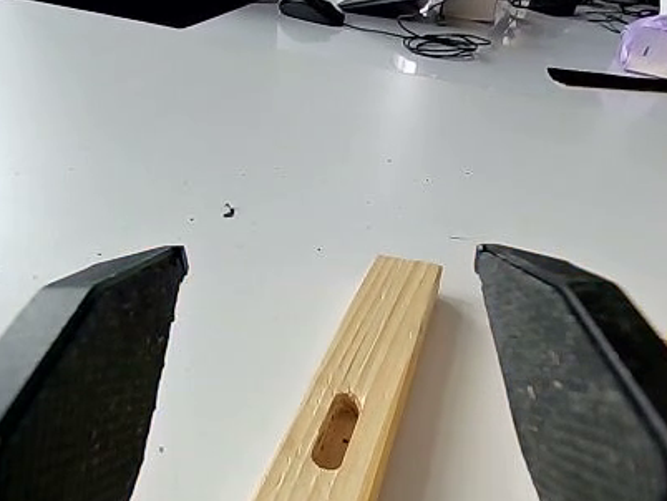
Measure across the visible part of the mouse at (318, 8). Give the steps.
Physical size ≈ 10.1 cm
Edge pixels: (281, 0), (344, 14)
Apparent size = √((344 − 281)² + (14 − 0)²) = 65 px
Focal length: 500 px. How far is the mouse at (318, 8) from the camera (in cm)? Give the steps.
Depth = focal length × physical size / apparent size = 500 × 10.1 / 65 = 77.7 cm
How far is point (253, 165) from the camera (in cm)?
35.9
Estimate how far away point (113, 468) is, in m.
0.072
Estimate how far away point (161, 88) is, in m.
0.461
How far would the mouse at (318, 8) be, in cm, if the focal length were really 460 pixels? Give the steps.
Depth = focal length × physical size / apparent size = 460 × 10.1 / 65 = 71.5 cm
